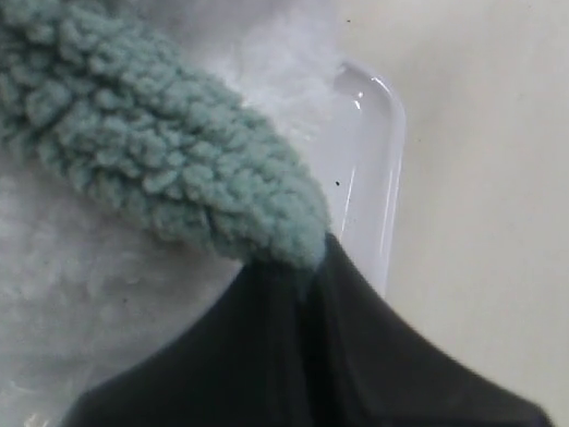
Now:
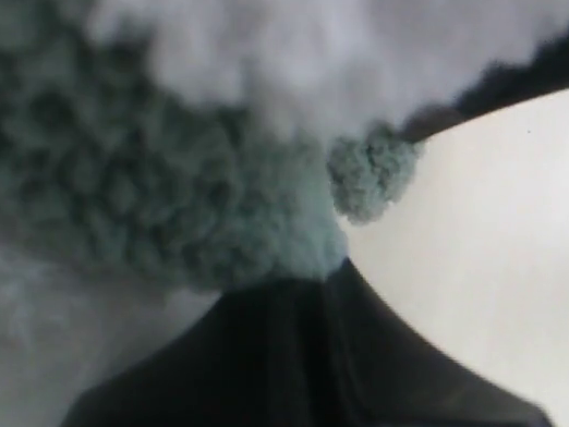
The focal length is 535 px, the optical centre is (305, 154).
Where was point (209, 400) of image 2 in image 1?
on the gripper
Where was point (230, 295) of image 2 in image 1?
on the gripper
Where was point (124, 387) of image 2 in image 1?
on the gripper
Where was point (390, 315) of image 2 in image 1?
on the gripper
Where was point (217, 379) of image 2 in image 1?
on the gripper
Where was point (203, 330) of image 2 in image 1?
on the gripper
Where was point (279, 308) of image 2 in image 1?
on the gripper
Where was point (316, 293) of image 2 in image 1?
on the gripper
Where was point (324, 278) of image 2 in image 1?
on the gripper
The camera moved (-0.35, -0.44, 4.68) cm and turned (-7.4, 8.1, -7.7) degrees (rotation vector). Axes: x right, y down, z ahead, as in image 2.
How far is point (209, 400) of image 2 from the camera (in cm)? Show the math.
In image 1: it moves with the camera, so can't triangulate
Estimated depth ≈ 5.5 cm
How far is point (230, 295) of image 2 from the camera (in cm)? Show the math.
In image 1: it moves with the camera, so can't triangulate
Estimated depth ≈ 8.6 cm
